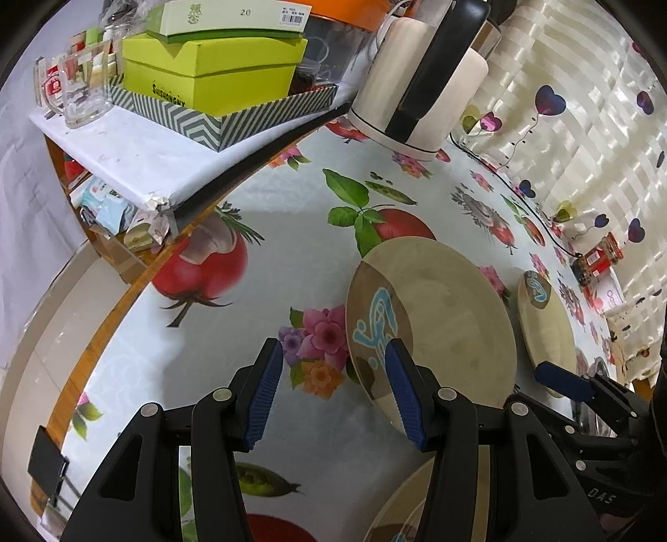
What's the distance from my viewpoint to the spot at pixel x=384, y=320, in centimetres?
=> It's roughly 14.5 centimetres from the lens.
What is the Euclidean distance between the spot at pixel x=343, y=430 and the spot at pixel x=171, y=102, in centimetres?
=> 32.2 centimetres
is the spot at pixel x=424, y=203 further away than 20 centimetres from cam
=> yes
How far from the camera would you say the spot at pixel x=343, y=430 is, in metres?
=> I'd say 0.119 metres.
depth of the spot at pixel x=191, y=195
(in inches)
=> The spot at pixel x=191, y=195 sits about 7.1 inches away.
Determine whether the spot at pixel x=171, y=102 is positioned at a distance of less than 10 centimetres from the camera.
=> no
